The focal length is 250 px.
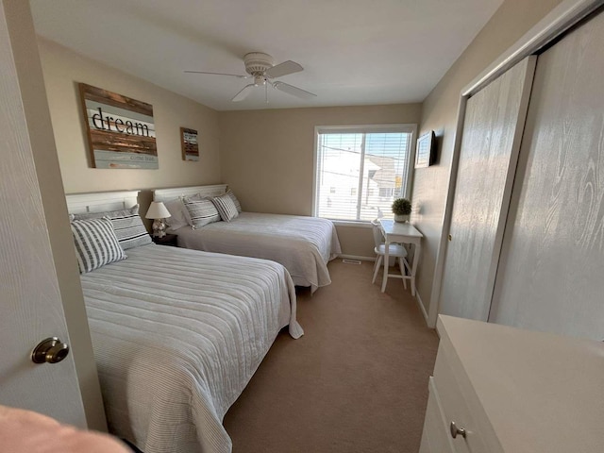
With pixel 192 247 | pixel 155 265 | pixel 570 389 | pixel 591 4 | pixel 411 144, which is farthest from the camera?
pixel 411 144

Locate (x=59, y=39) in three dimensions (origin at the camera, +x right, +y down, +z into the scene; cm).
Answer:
(-192, -149, 197)

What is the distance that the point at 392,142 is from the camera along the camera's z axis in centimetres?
381

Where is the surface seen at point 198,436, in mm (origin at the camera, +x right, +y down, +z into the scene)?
(-436, 886, 1046)

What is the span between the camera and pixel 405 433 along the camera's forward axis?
4.60ft

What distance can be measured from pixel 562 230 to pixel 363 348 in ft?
5.19

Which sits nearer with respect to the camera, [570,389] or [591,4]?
[570,389]

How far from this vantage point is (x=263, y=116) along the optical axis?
4086 mm

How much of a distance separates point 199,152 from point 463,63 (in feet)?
11.4

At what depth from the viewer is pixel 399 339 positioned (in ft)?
7.23

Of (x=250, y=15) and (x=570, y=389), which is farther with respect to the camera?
(x=250, y=15)

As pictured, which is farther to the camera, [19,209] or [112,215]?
[112,215]

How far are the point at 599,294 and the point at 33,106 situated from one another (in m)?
1.79

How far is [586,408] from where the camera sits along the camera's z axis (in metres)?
0.48

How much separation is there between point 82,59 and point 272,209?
288cm

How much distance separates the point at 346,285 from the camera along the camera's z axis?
10.6 feet

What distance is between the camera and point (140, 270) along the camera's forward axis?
6.12ft

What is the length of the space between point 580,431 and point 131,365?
136 cm

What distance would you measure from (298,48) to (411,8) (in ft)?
2.89

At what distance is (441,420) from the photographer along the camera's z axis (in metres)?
0.74

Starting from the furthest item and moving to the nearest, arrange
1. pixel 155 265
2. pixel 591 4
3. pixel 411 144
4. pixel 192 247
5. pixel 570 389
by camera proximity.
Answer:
pixel 411 144 > pixel 192 247 > pixel 155 265 > pixel 591 4 > pixel 570 389

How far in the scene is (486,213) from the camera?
1.51 m

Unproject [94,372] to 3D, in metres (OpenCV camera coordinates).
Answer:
(-0.81, 0.57, 0.96)
